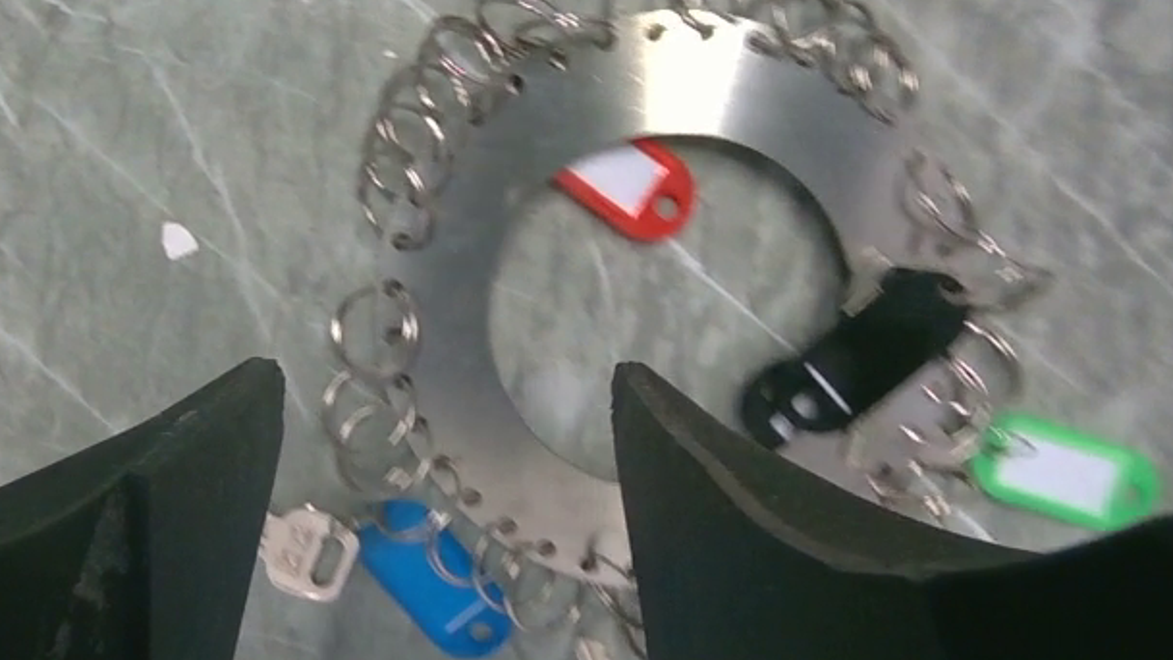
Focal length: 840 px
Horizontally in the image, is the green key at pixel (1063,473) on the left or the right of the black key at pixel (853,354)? Right.
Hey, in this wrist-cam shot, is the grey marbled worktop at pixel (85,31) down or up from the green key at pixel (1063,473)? Up.
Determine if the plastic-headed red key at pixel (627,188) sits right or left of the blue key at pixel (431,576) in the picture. Right.
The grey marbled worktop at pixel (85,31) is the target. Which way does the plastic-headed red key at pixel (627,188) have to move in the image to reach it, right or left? Left.
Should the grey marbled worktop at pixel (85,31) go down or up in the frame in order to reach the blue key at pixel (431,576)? Down.
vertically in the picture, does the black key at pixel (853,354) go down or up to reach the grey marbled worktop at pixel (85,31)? Up.
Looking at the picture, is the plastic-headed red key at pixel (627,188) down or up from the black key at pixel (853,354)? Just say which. Up.
